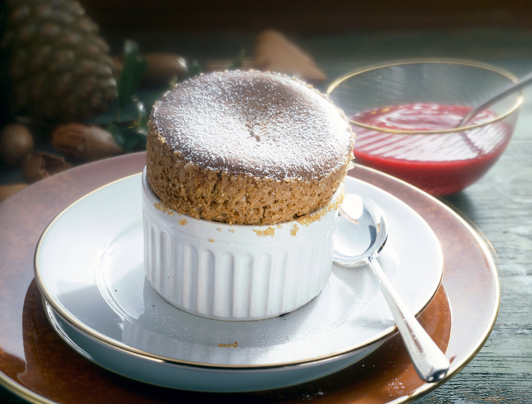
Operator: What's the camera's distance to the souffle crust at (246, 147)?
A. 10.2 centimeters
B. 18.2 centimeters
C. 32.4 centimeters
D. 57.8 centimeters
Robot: C
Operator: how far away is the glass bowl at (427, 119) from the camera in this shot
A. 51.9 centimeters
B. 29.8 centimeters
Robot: A
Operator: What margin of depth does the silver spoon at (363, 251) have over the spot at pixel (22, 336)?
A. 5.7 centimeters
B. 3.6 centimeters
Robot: A
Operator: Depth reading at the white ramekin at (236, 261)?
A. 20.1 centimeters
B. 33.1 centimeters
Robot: B
